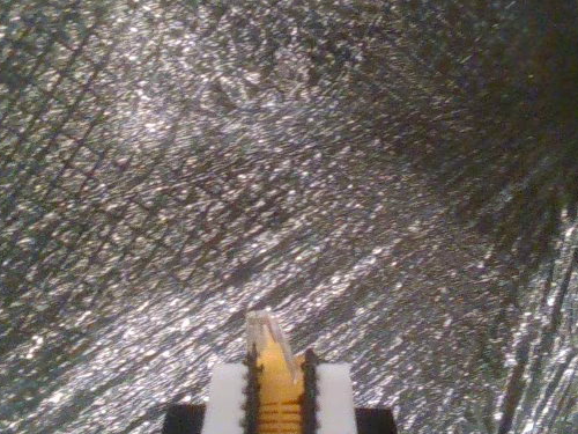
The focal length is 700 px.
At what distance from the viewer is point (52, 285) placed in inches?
10.32

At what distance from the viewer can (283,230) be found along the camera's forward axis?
28.1cm

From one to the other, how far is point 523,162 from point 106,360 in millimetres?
190

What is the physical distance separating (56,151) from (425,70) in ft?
0.48

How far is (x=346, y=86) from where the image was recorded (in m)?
0.28

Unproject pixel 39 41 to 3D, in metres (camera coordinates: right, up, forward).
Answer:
(-0.087, 0.061, 0.248)

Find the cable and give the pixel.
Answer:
(276, 411)

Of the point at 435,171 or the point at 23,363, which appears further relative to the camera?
the point at 435,171

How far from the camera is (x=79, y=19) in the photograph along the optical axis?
25.0 centimetres

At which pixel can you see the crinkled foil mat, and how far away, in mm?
(257, 140), 273 mm

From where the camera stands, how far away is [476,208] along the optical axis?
0.30 meters

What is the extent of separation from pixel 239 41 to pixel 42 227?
0.10m

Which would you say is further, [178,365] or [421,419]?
[421,419]

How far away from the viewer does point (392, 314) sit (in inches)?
11.67

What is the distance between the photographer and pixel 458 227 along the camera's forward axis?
29.9 centimetres

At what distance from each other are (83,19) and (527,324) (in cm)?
22.1

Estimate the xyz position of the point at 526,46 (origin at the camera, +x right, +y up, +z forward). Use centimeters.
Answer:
(9.9, 7.0, 29.6)

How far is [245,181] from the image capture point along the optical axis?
274 millimetres
